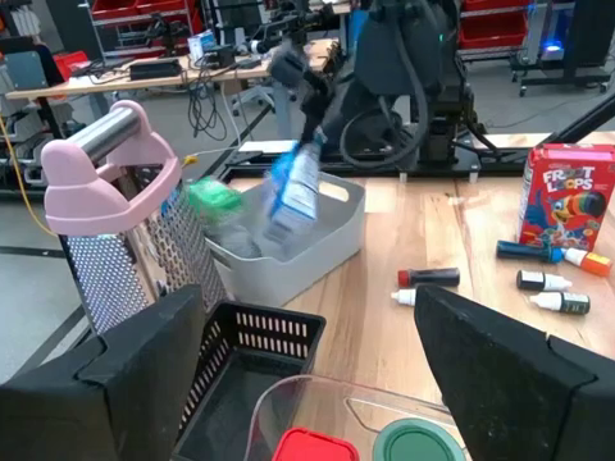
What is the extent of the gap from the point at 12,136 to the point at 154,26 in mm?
1124

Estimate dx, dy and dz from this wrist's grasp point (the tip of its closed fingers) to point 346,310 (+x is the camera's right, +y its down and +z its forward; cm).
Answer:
(4.0, 6.8, 34.7)

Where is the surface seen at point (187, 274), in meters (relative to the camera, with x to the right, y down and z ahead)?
(-0.111, 0.041, 0.374)

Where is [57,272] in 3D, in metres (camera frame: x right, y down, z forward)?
(-1.303, 0.217, 2.047)

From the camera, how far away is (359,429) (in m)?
0.339

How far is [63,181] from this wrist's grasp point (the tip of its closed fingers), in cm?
24.3

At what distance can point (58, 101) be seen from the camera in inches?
106.83

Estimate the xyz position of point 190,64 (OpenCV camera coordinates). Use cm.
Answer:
(-61.5, -86.7, 212.7)

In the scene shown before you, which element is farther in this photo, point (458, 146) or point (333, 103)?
point (458, 146)

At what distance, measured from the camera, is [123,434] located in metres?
0.061

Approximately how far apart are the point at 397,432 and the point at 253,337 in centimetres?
20.9

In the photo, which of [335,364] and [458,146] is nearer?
[335,364]

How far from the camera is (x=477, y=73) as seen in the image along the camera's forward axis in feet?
14.207

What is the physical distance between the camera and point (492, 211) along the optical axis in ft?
1.970

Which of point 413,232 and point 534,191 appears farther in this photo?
point 413,232

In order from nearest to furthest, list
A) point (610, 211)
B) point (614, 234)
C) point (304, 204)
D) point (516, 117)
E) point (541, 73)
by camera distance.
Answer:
1. point (304, 204)
2. point (614, 234)
3. point (610, 211)
4. point (516, 117)
5. point (541, 73)

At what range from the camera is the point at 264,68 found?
194.2cm

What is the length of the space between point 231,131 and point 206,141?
0.877 ft

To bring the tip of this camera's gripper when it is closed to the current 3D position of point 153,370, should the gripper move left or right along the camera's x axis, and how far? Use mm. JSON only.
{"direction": "left", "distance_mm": 29}

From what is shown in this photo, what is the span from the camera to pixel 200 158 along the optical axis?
3.085 metres

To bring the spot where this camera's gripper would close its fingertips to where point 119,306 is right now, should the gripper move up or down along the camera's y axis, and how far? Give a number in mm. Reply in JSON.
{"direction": "down", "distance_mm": 42}

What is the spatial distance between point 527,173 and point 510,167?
0.195m

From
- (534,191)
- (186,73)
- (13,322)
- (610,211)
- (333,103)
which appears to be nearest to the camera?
(333,103)

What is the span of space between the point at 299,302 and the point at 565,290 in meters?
0.281

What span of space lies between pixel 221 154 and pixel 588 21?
3.108 metres

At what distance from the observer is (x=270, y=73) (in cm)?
40.1

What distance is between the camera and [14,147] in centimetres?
248.3
